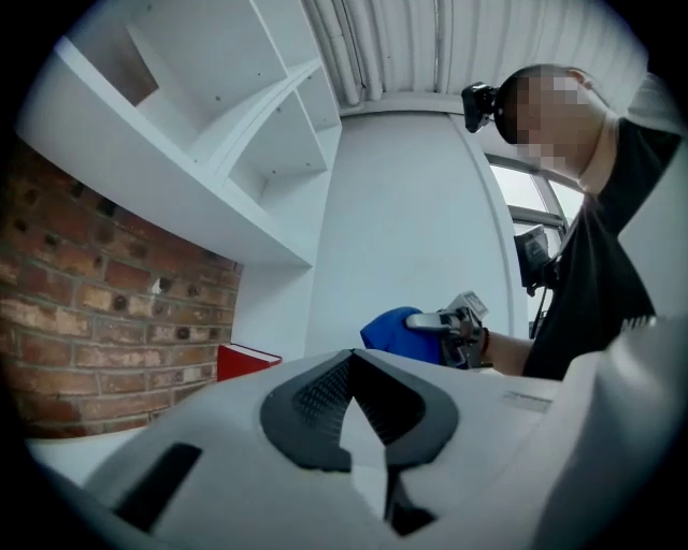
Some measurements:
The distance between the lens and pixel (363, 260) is 72.9 cm.
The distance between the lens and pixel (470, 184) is 71.6 cm.
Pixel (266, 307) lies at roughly 40.7 cm from the camera.
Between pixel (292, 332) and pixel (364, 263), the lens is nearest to pixel (292, 332).
